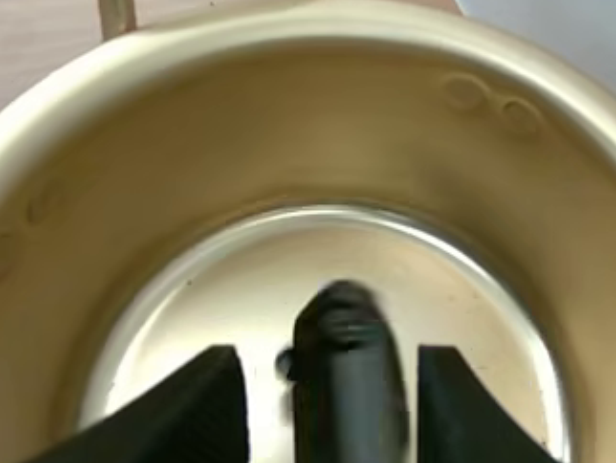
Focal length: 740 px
The depth of the spot at x=439, y=377 is 101 mm.
The estimated depth of the spot at x=597, y=159 from the camera is 158 mm.
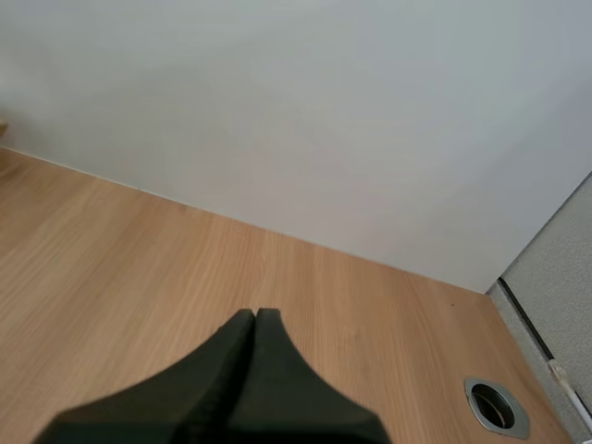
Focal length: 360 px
The depth of the spot at x=285, y=251 is 545 mm.
The estimated depth of the spot at x=93, y=258 from the camera is 413 mm.
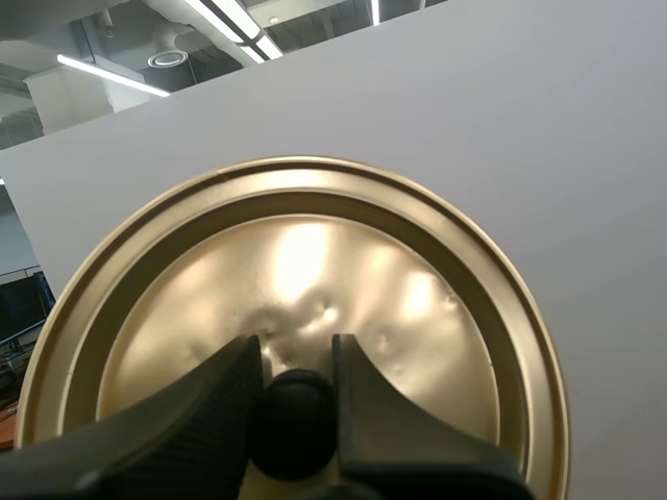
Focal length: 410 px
The depth of the spot at x=23, y=345 is 2670 mm.
The estimated depth of the spot at x=586, y=324 from the camera is 480 mm.
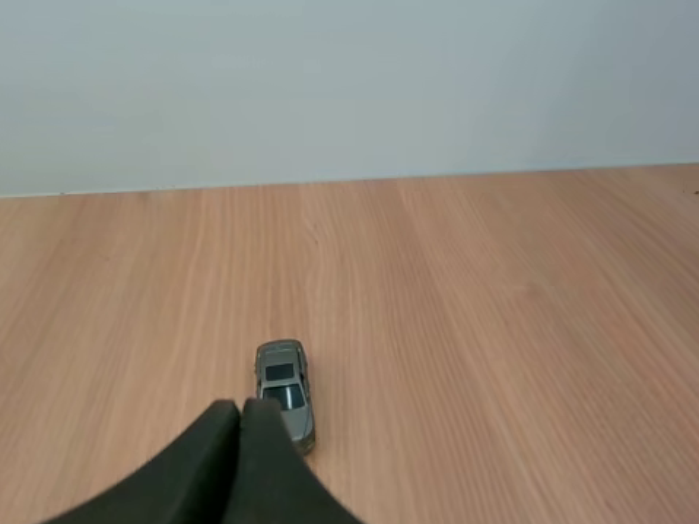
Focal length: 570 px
The depth of the car @ x=285, y=388 is 267 mm.
The estimated depth of the spot at x=256, y=190 from the camera is 472 mm.
